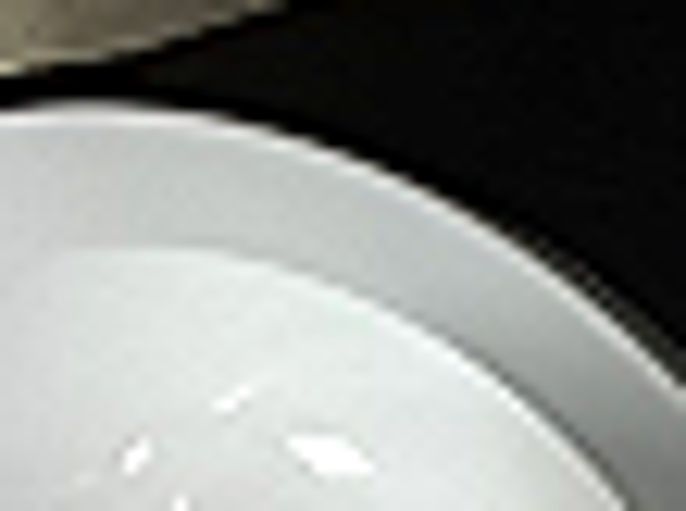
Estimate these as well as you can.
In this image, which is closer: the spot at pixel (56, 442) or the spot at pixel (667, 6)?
the spot at pixel (56, 442)
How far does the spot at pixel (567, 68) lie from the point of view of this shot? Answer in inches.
17.2 inches
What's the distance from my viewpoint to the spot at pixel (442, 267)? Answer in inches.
6.5 inches
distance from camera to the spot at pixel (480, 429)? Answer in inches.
6.5 inches
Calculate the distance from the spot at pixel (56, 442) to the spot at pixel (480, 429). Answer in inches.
2.5 inches
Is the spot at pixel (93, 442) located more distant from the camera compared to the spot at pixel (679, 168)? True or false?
false
